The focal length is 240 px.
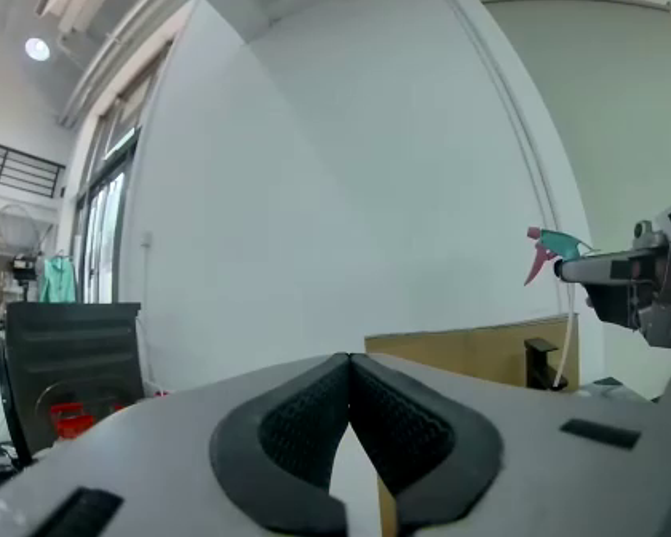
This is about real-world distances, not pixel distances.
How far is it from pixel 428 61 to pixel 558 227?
754 millimetres

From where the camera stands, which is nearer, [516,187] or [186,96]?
[516,187]

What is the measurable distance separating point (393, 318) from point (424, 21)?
1.221 meters

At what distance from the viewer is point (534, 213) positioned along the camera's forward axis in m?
0.564

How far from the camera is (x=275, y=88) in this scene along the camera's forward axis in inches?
37.20

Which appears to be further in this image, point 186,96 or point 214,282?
point 186,96

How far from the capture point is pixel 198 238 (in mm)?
1086

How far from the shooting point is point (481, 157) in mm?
622

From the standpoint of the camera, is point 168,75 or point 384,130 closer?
point 384,130

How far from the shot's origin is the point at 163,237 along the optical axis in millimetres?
1225

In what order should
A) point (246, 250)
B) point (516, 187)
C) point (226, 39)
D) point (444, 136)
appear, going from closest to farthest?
1. point (516, 187)
2. point (444, 136)
3. point (246, 250)
4. point (226, 39)

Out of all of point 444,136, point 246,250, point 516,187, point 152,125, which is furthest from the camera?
point 152,125

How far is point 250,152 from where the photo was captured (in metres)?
0.977

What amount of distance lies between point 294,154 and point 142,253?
121.3 cm

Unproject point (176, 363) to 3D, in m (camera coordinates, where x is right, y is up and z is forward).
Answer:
(-0.834, -0.521, 1.141)

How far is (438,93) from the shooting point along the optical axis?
26.27 inches

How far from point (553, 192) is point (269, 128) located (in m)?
1.103

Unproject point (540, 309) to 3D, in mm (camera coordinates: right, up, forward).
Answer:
(573, -134, 554)

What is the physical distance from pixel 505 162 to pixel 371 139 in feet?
1.489

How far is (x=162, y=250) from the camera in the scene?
122.2 centimetres

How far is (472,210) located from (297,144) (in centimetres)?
69.2

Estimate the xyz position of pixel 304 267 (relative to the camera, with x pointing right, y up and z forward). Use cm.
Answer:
(-10.9, 0.2, 84.5)

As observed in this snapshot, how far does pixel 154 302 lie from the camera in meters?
1.241
